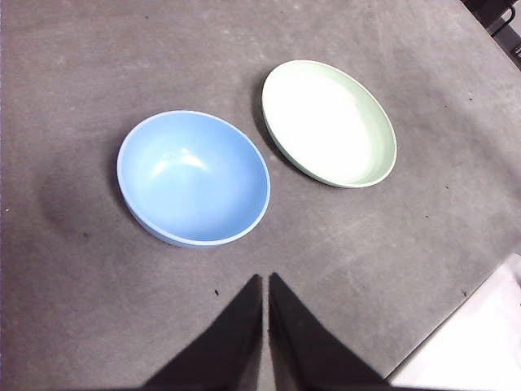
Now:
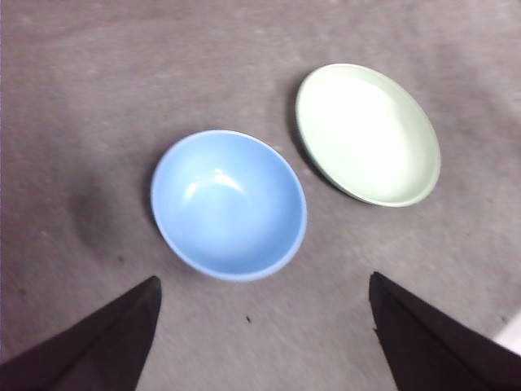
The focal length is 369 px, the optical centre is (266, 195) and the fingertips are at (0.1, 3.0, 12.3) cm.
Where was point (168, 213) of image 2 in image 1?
[135, 186]
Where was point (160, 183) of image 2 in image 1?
[126, 157]
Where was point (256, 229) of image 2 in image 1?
[223, 205]
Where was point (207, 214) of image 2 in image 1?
[174, 191]
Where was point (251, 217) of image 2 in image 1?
[218, 195]
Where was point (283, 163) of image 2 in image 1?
[248, 142]
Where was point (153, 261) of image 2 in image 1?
[119, 238]
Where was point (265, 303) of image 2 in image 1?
[233, 277]
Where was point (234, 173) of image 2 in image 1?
[201, 154]
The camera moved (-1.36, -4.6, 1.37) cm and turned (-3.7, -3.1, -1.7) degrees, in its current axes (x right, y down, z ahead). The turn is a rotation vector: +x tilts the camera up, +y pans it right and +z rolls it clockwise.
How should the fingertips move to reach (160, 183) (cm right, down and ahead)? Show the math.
Match in image 1: (126, 157)
Lens distortion: small
With the camera's turn undone = (126, 157) rotated by (3.7, 3.1, 1.7) degrees = (149, 130)
Shift in y = 130 - 183 = -53 px
Pixels from centre = 130 - 195 = -65 px
Depth = (focal length · move down - pixels from centre · move ahead) / shift = (369 · (-4.6) - (-65) · 1.37) / (-53) = (-1697.4 - (-89.05)) / (-53) = -1608.35 / (-53) = 30.3 cm
Right of the camera = (x - centre x) · depth / focal length = (160 - 266) · 30.3 / 369 = -8.7 cm
Down from the camera = (y - centre y) · depth / focal length = (183 - 195) · 30.3 / 369 = -1.0 cm
From the fingertips = (right, down, depth) - fingertips = (-8.7, -1.0, 30.3) - (0.1, 3.0, 12.3) = (-8.8, -4.0, 18.0) cm
Between the fingers? no
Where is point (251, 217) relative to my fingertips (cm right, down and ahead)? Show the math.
Match in image 1: (218, 195)
Lens distortion: small
With the camera's turn undone = (218, 195) rotated by (3.7, 3.1, 1.7) degrees = (238, 170)
Shift in y = 170 - 217 = -47 px
Pixels from centre = 170 - 195 = -25 px
Depth = (focal length · move down - pixels from centre · move ahead) / shift = (369 · (-4.6) - (-25) · 1.37) / (-47) = (-1697.4 - (-34.25)) / (-47) = -1663.15 / (-47) = 35.4 cm
Right of the camera = (x - centre x) · depth / focal length = (251 - 266) · 35.4 / 369 = -1.4 cm
Down from the camera = (y - centre y) · depth / focal length = (217 - 195) · 35.4 / 369 = 2.1 cm
From the fingertips = (right, down, depth) - fingertips = (-1.4, 2.1, 35.4) - (0.1, 3.0, 12.3) = (-1.5, -0.9, 23.1) cm
Between the fingers? no
